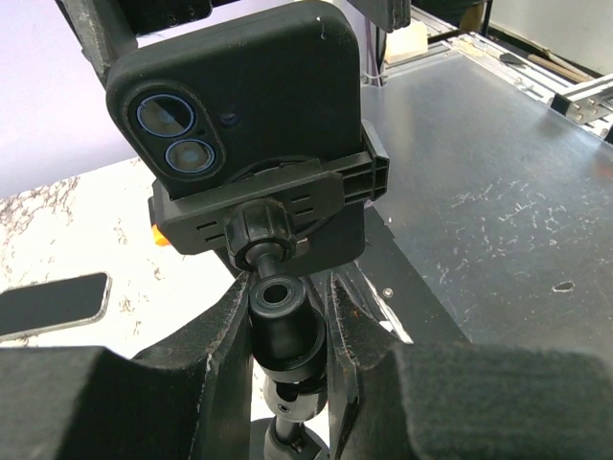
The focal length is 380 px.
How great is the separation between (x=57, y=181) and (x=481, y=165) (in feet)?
2.42

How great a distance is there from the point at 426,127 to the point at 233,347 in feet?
2.10

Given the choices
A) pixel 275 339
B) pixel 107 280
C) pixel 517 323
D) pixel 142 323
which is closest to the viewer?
pixel 275 339

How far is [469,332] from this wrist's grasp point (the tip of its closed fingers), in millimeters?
321

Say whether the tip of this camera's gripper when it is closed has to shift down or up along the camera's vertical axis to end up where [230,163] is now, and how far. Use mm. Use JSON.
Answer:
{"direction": "up", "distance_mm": 44}

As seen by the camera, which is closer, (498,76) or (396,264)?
(396,264)

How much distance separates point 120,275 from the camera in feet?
1.66

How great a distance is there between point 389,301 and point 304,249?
0.957 feet

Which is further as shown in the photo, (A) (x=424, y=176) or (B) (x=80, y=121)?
(B) (x=80, y=121)

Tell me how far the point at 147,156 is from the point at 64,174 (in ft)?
2.28

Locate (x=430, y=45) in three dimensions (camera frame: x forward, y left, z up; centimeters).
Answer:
(84.0, -27.2, 42.7)

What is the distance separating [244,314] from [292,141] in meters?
0.06

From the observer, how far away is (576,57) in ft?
6.97

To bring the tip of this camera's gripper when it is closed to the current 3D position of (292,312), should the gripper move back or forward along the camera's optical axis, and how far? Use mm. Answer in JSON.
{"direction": "back", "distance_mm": 42}

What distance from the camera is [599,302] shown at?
407 millimetres

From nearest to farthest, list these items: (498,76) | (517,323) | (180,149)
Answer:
1. (180,149)
2. (517,323)
3. (498,76)

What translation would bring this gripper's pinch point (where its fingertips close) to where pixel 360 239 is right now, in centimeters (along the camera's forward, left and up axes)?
(2.6, -3.0, 1.7)

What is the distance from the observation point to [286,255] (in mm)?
141

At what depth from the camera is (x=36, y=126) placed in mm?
618

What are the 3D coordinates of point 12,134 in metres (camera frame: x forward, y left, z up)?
(0.614, 0.491, 0.166)

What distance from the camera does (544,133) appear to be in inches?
23.72

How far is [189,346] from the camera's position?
0.08 m

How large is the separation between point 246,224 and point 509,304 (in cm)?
38.3

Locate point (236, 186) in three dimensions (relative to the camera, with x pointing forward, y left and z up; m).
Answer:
(0.137, 0.027, 0.018)

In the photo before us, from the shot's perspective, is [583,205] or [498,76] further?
[498,76]

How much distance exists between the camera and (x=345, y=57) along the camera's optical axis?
10.7 cm

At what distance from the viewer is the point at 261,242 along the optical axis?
13.4 cm
